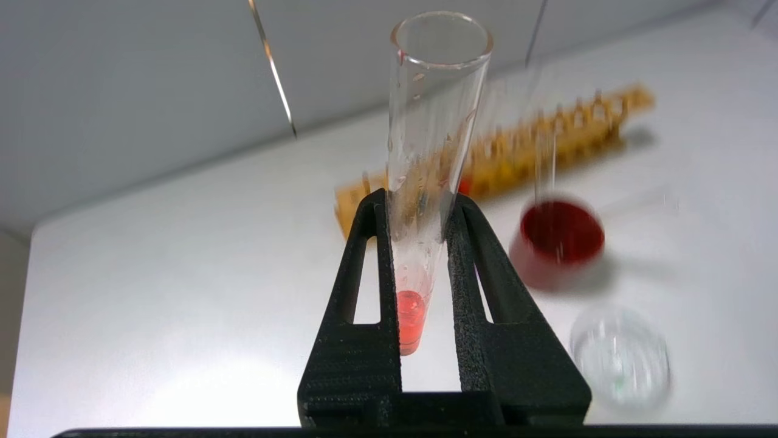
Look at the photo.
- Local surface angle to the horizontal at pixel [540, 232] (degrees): 66
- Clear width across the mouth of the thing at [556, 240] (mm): 74
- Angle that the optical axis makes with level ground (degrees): 58
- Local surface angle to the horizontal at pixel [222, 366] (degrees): 0
